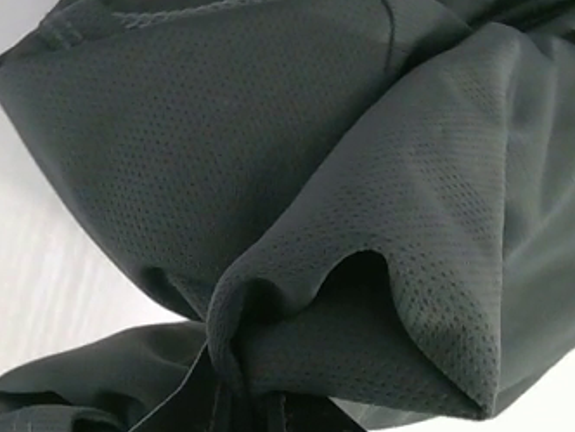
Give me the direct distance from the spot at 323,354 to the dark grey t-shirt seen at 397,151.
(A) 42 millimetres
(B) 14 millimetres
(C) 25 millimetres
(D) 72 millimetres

(A)

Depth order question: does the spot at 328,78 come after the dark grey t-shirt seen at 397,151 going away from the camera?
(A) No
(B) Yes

(B)

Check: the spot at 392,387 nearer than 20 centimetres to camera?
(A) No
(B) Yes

(B)

